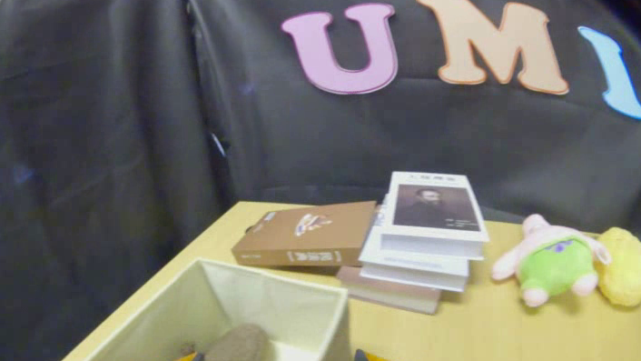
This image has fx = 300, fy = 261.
Input: For the counter at <511, 352> and the surface at <124, 174>, whose distance to the camera is larger?
Output: The surface at <124, 174>.
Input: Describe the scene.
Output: A light wooden table stands in front of a black cloth backdrop with large colourful letters on it. On the table are some books, a pink and green plush toy, something yellow beside it, and an open pale box in the foreground. The box has a dark, rounded object inside.
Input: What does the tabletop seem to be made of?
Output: It seems to be made of light-coloured wood or a wood-look board.
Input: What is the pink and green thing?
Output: A plush toy
